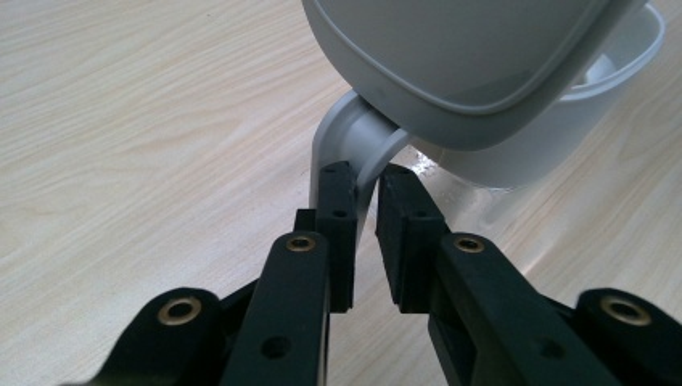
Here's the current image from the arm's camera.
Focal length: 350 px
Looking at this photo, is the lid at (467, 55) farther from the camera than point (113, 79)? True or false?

False.

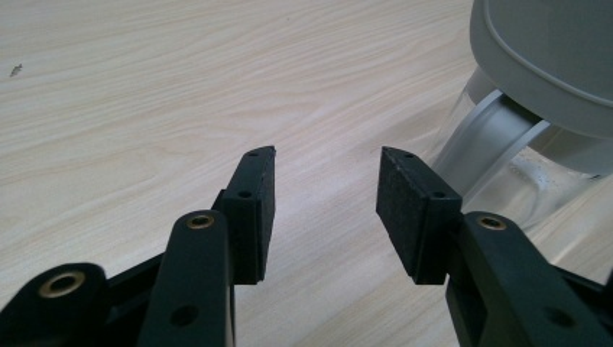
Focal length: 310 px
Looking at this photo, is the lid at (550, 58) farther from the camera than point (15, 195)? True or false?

False.

